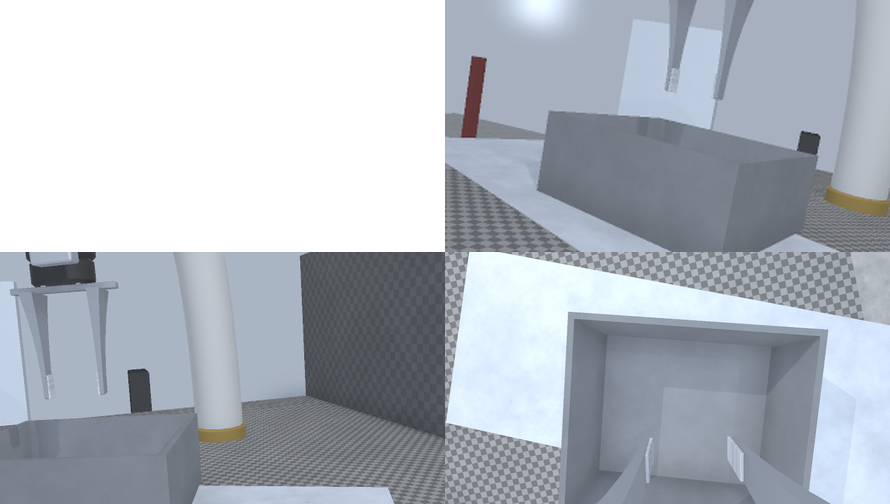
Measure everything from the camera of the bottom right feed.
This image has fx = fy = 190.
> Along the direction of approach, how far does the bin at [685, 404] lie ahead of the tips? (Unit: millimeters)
120 millimetres
